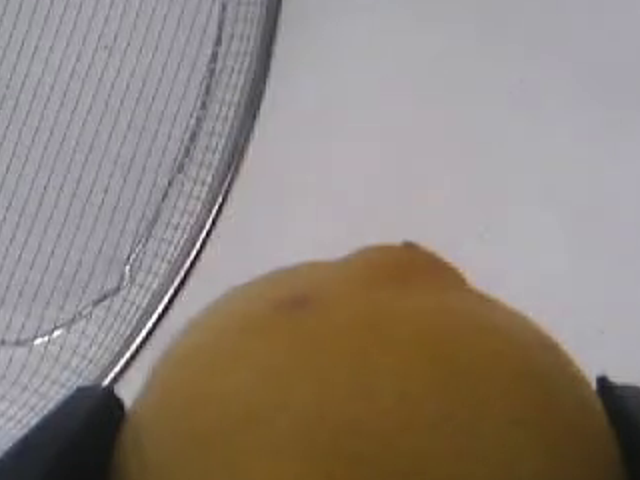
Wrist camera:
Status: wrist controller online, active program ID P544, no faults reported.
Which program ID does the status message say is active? Program ID P544
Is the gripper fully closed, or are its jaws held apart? The gripper is open, with its jaws held apart.
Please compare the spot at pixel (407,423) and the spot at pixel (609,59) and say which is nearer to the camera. spot at pixel (407,423)
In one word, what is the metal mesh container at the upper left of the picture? Basket
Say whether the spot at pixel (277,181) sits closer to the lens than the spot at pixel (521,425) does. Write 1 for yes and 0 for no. 0
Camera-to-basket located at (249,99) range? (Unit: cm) 31.6
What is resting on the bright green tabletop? The tabletop isn't green but pale grey or white, and a wire mesh container rests on it.
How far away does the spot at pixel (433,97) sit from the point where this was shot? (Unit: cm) 35.4
